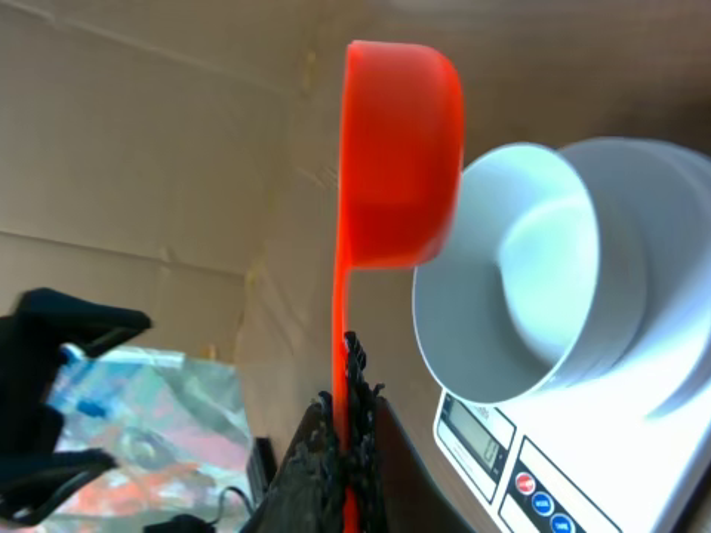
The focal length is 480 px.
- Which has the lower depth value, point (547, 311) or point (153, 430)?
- point (547, 311)
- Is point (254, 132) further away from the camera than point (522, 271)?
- yes
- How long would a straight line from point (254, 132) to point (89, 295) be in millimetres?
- 461mm
